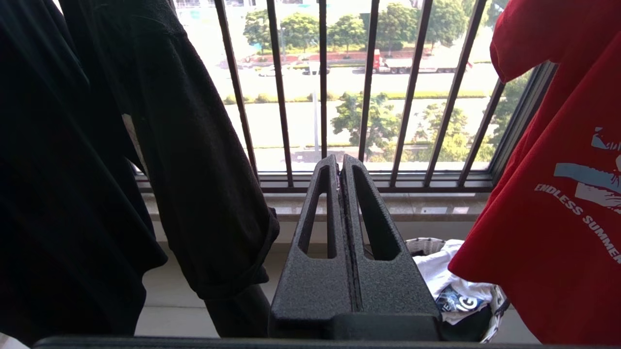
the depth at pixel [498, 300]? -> 28.0 in
